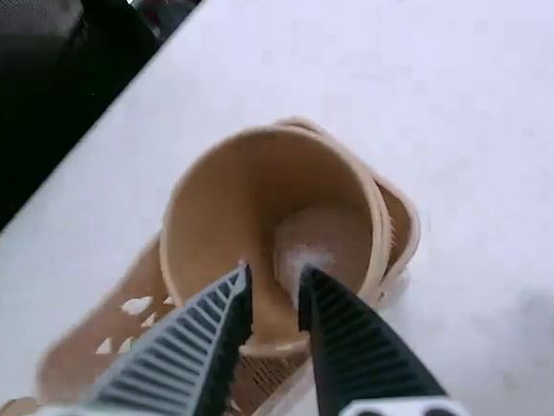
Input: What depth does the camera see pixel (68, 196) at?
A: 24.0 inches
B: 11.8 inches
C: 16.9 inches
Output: C
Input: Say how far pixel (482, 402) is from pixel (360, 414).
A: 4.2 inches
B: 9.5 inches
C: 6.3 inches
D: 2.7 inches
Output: B
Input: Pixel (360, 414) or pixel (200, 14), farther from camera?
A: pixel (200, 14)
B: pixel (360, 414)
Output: A
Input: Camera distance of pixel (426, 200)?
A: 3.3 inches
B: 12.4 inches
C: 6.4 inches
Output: B
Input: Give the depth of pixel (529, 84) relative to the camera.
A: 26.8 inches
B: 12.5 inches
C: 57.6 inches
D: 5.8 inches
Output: B
